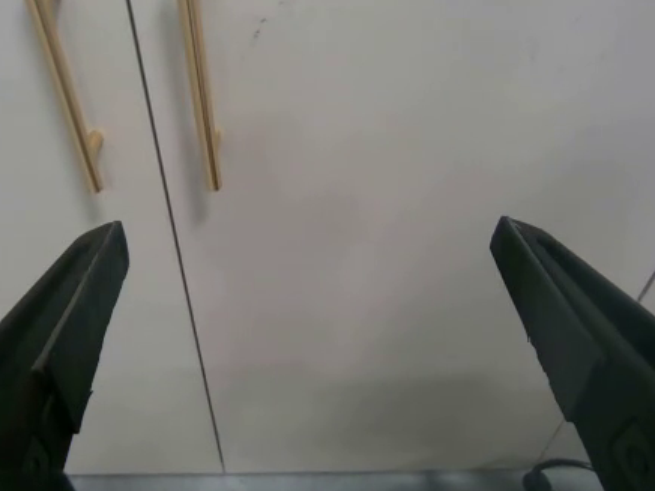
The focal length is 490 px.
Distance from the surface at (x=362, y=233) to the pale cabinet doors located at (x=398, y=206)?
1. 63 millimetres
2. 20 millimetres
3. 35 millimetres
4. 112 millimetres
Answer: 3
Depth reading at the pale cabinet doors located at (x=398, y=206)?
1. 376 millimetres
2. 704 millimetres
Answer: 1
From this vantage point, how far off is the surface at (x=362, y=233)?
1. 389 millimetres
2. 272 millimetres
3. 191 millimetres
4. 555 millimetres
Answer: 1
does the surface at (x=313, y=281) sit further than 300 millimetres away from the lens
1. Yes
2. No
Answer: 1
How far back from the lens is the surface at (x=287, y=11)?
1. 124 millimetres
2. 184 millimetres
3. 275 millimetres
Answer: 3
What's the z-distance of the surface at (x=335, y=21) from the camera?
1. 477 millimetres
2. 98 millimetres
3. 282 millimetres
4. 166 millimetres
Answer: 3
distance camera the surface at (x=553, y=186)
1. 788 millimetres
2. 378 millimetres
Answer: 2
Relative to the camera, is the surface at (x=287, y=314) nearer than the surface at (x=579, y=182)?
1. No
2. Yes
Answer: 1
